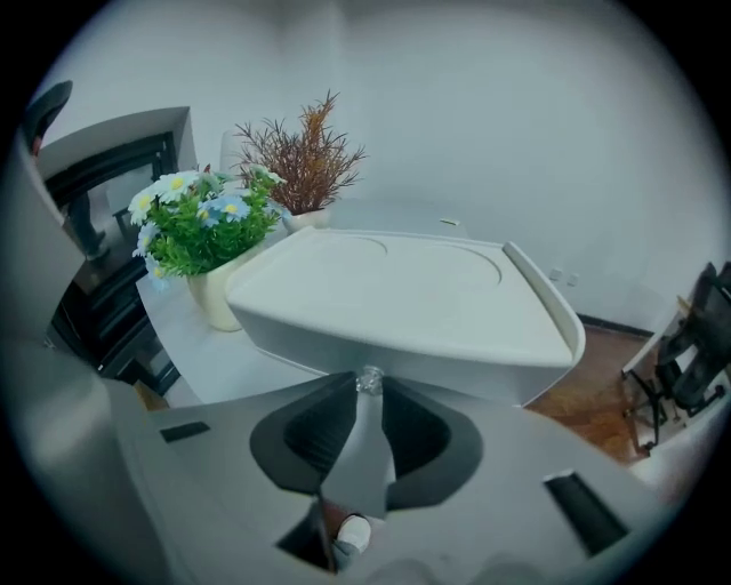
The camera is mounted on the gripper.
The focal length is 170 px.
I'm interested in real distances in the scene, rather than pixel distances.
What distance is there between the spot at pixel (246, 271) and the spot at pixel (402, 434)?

Estimated: 16.0 centimetres.

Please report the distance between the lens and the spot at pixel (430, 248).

16.0 centimetres or so.

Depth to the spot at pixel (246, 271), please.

It's about 12.5 centimetres away.

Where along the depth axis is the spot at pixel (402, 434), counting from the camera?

Looks like 7.7 centimetres.

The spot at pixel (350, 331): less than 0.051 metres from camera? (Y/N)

N

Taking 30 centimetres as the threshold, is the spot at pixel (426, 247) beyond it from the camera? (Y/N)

N

